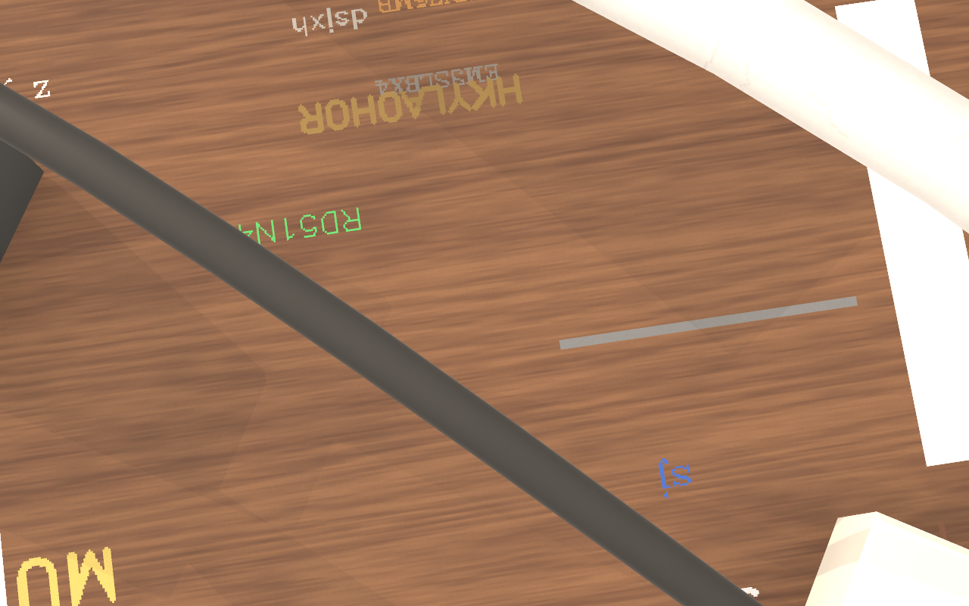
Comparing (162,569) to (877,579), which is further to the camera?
(162,569)

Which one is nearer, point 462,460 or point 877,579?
point 877,579

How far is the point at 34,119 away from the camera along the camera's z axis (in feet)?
0.816

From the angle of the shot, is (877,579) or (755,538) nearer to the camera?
(877,579)

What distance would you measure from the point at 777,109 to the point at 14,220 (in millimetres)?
349

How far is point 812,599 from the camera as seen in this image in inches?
18.25

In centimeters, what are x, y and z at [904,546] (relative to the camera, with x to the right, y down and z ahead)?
(11.5, 6.7, 42.5)

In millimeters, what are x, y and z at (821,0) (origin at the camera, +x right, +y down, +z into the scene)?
(110, -99, 506)

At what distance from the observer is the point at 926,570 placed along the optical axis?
424 millimetres

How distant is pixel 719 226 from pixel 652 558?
252 millimetres

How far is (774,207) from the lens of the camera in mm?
494

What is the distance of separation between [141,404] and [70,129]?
0.244m

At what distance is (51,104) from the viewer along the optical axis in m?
0.498

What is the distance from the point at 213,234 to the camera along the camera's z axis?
242 mm

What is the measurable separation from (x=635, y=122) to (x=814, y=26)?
1.043ft

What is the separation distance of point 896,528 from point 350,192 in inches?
7.71

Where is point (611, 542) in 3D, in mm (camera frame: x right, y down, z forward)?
(21, 39, 253)

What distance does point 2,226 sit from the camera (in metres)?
0.477

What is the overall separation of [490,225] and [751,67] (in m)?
0.310

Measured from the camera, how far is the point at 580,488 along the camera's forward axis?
0.250 meters

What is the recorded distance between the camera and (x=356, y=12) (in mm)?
504
